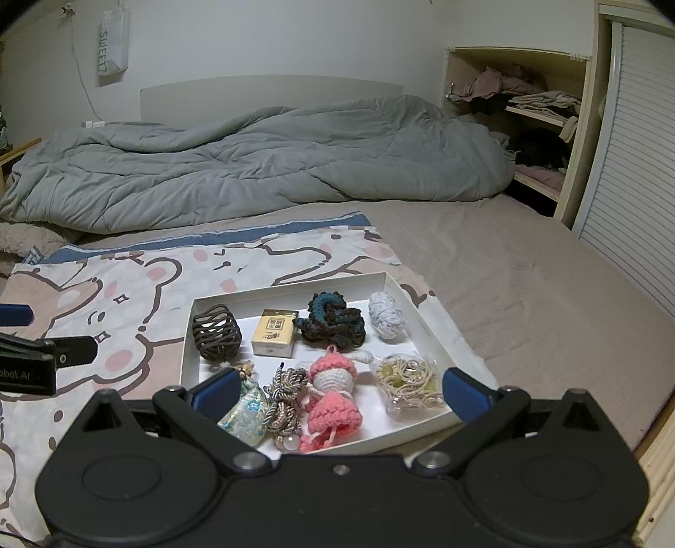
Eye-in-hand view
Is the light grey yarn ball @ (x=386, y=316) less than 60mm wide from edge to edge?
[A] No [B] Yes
[B] Yes
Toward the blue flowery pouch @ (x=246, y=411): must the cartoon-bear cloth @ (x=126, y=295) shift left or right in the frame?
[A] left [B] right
[B] right
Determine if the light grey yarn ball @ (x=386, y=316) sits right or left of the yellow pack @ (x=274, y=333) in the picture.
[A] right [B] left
[A] right
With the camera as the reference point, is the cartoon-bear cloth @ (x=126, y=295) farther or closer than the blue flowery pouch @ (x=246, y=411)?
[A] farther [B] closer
[A] farther
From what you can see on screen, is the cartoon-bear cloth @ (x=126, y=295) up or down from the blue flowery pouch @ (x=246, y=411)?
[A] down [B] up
[B] up
